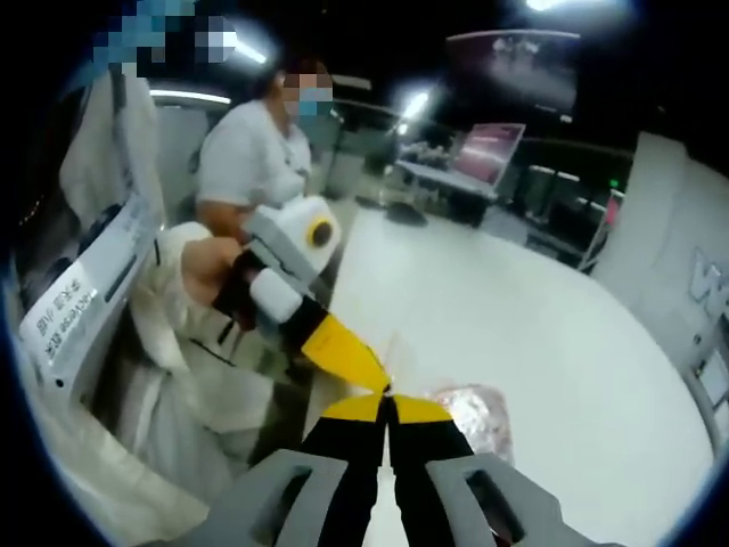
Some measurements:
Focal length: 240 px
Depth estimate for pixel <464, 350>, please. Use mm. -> 228
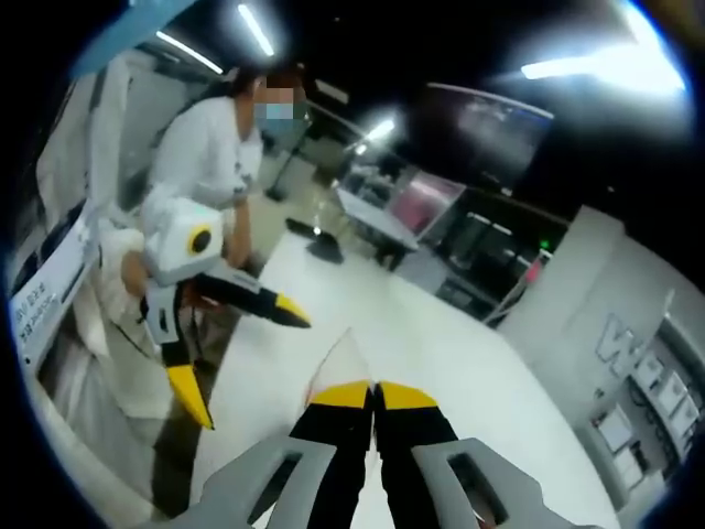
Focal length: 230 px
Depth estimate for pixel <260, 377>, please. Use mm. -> 211
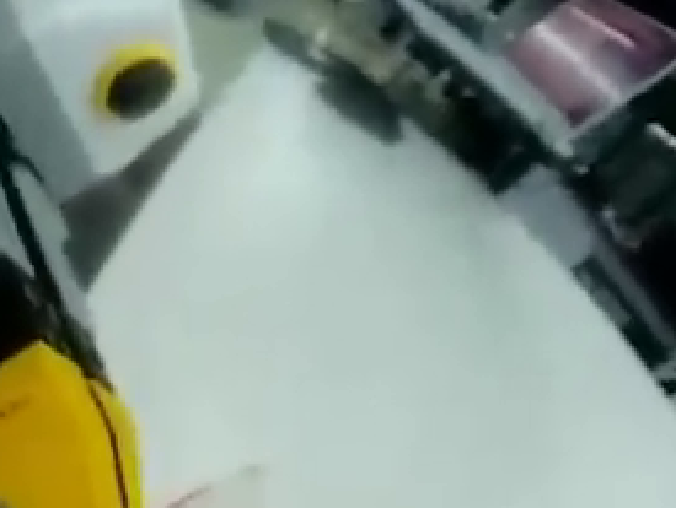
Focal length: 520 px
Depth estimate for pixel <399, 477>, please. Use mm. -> 212
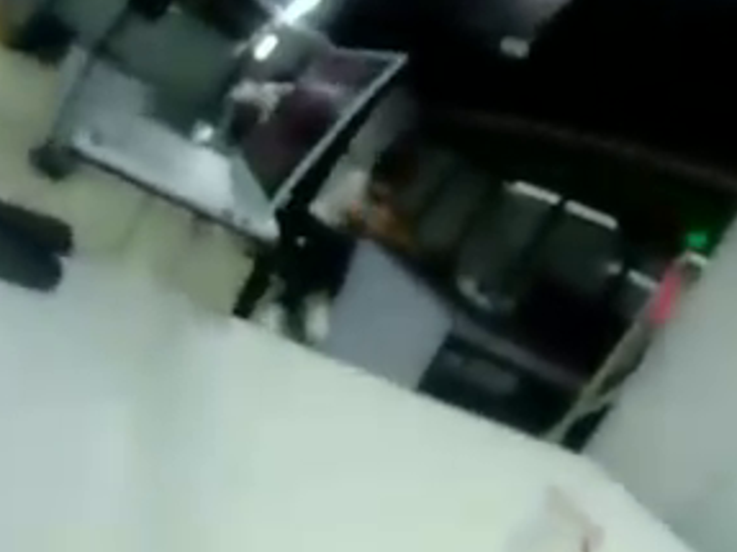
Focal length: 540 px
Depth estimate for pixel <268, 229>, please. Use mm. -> 621
